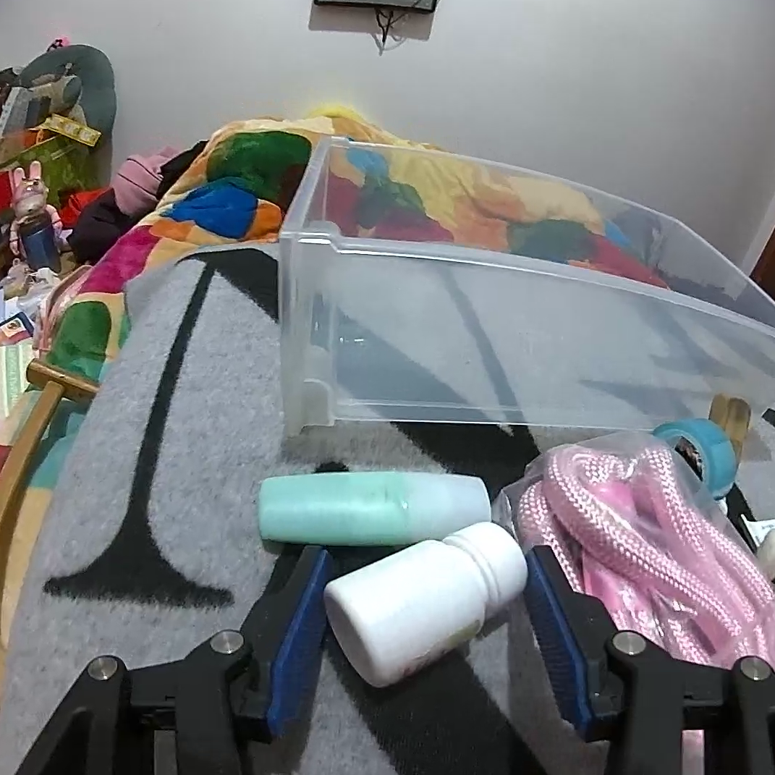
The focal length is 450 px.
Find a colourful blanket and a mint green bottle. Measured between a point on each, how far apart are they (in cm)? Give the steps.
Colourful blanket: at (257, 194), depth ≈ 54.1 cm
Mint green bottle: at (357, 509), depth ≈ 12.7 cm
Gap in the image plane ≈ 45.0 cm
Depth gap = 54.1 - 12.7 = 41.4 cm
Straight-line distance = √(gap in the image plane² + depth gap²) = √(45.0² + 41.4²) = 61.1 cm
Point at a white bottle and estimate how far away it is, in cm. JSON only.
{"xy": [422, 607], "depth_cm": 9.6}
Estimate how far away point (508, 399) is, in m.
0.169
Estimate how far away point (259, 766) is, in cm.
8.4
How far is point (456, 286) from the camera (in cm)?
12.4
